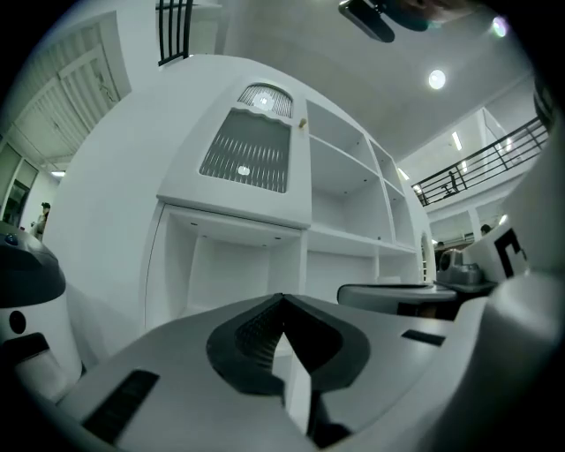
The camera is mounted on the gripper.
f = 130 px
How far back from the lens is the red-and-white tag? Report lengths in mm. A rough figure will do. This image doesn't seem to have a red-and-white tag in it.
The surface at (287, 181) or the surface at (229, 185), farther from camera? The surface at (287, 181), it's more distant.
Tell me the distance from the camera to the small gold knob. Report lengths in mm. A rough figure will do. 346 millimeters, roughly.
What's the depth to the surface at (223, 127)? Report lengths in mm. A rough figure will do. Depth: 264 millimeters.
